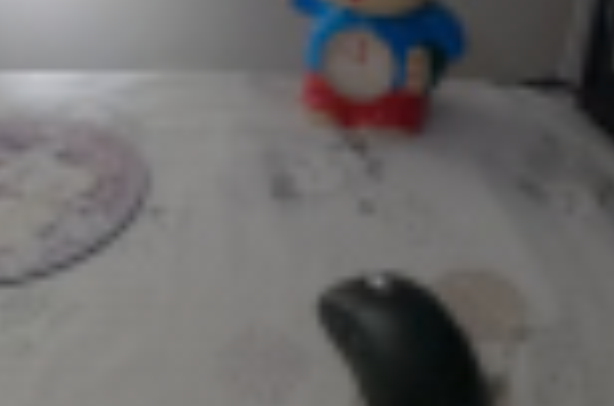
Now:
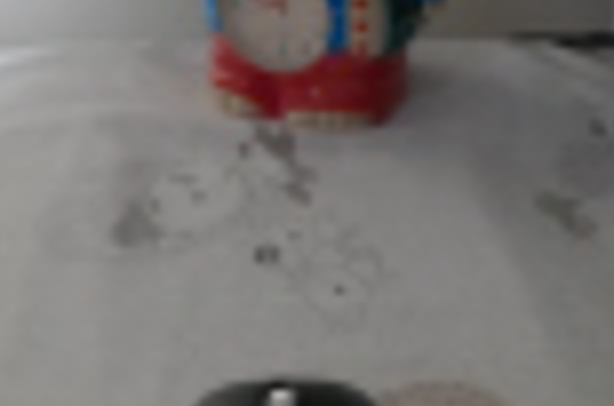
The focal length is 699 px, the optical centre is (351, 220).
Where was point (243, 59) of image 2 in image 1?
[332, 91]
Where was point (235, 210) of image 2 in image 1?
[341, 182]
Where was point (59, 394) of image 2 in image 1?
[269, 275]
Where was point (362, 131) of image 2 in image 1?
[407, 138]
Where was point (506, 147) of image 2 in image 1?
[494, 151]
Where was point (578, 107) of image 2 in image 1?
[537, 127]
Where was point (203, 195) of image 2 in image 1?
[318, 172]
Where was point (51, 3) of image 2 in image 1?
[123, 31]
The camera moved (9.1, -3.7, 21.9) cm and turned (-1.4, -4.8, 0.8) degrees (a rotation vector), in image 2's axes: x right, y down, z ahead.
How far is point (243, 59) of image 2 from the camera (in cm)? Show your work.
In image 1: (332, 91)
Lens distortion: small
Corrected for the turn = (332, 91) rotated by (1.4, 4.8, -0.8) degrees = (389, 73)
Disparity in x = 389 − 243 = 146 px
Pixels from centre = 389 − 351 = 38 px
Depth = (focal length × move right − pixels from centre × move ahead) / disparity = (699 × 9.1 − 38 × 21.9) / 146 = (6360.9 − 832.2) / 146 = 5528.7 / 146 = 37.9 cm
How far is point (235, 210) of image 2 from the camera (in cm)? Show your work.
In image 1: (341, 182)
Lens distortion: small
Corrected for the turn = (341, 182) rotated by (1.4, 4.8, -0.8) degrees = (399, 164)
Disparity in x = 399 − 235 = 164 px
Pixels from centre = 399 − 351 = 48 px
Depth = (focal length × move right − pixels from centre × move ahead) / disparity = (699 × 9.1 − 48 × 21.9) / 164 = (6360.9 − 1051.2) / 164 = 5309.7 / 164 = 32.4 cm
